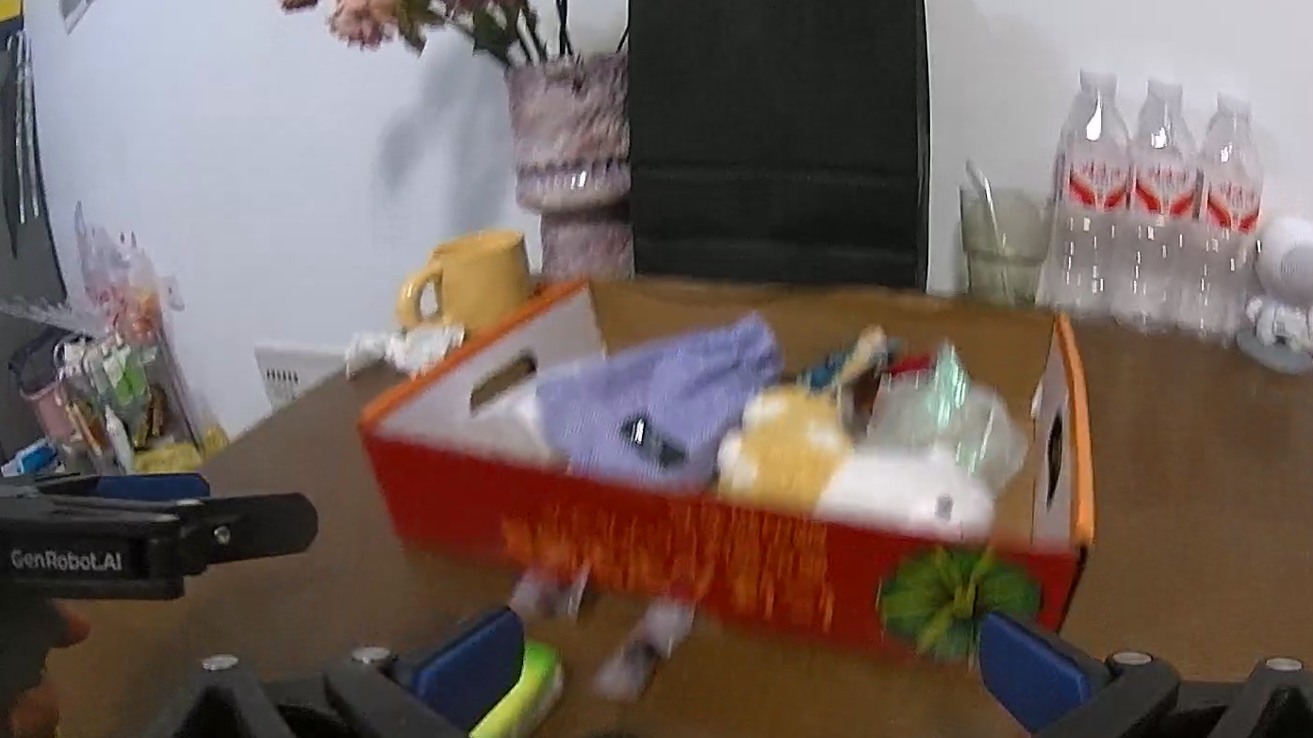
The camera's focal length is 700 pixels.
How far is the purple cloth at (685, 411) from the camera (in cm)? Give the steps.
Physical size ≈ 12.1 cm
Edge pixels: (547, 447), (760, 392)
Size in the image = sqrt((760 - 547)^2 + (447 - 392)^2) = 220 px
Distance from the camera = focal length * physical size / size in the image = 700 * 12.1 / 220 = 38.5 cm
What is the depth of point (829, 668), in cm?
26.3
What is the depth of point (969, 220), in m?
0.579
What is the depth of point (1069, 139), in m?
0.516
